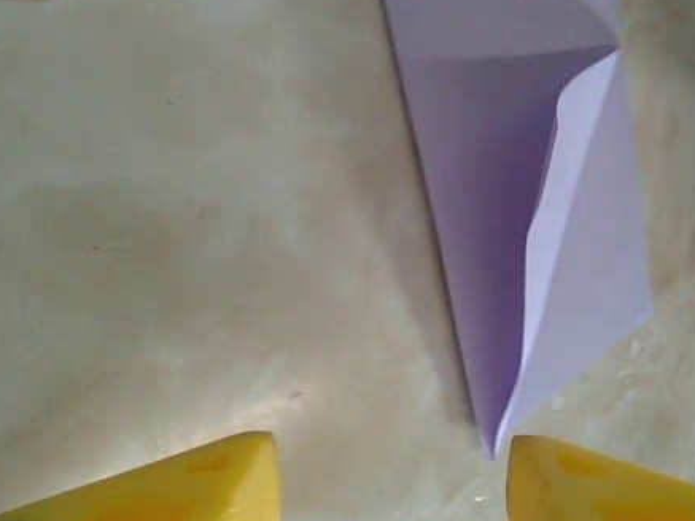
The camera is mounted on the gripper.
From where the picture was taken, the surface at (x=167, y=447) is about 0.120 m away.
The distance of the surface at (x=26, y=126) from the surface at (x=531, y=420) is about 0.153 m.
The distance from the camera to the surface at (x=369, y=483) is 0.151 m.
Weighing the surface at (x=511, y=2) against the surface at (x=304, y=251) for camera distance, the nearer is the surface at (x=304, y=251).
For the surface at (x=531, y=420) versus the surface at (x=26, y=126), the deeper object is the surface at (x=531, y=420).
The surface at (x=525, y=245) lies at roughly 0.176 m from the camera.
